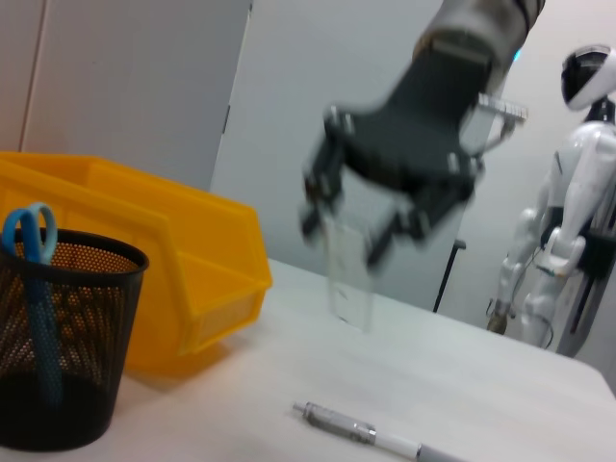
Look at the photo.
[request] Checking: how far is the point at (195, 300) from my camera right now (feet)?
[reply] I'd say 1.8 ft.
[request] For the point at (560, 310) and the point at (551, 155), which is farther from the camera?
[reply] My answer is the point at (551, 155).
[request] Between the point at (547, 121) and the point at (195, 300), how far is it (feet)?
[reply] roughly 7.7 ft
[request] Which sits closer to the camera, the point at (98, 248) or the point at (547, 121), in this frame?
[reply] the point at (98, 248)
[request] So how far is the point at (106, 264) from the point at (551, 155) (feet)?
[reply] Estimated: 8.2 ft.
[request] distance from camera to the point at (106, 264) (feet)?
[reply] It's 1.2 ft away.
